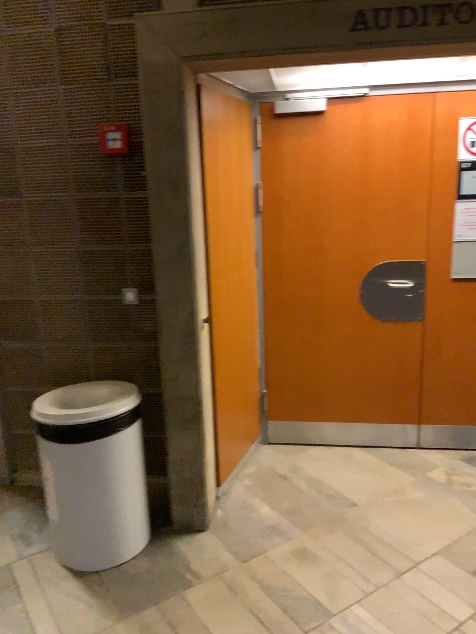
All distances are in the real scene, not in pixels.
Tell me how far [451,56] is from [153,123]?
1279 millimetres

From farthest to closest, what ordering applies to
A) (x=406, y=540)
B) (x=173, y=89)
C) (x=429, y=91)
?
1. (x=429, y=91)
2. (x=406, y=540)
3. (x=173, y=89)

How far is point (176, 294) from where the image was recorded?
229cm

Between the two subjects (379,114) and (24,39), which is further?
(379,114)

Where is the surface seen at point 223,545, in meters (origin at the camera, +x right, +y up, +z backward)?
(-0.06, -1.07, -2.42)

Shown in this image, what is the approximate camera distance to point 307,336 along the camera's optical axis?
3205mm

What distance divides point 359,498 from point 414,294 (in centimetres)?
116

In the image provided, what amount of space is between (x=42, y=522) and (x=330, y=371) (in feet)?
5.85

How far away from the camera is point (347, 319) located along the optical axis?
3.15m

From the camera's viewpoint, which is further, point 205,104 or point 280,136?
point 280,136

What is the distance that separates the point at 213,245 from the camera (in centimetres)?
264

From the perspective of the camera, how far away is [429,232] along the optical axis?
2973 mm

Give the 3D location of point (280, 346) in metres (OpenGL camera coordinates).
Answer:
(0.26, -0.22, -3.23)

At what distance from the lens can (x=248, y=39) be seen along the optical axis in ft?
6.63

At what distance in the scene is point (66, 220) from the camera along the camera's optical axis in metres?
2.64

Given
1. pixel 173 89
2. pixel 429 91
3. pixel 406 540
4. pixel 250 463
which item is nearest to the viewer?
pixel 173 89

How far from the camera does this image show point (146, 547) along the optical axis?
2.40m

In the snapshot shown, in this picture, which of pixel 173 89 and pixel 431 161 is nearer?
pixel 173 89

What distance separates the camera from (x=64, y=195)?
261 centimetres

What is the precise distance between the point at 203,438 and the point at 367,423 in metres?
1.21

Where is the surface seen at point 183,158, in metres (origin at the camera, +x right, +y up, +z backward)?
(-0.22, 0.62, -2.15)

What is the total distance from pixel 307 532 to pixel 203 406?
766 mm

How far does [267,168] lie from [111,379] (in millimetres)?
1446
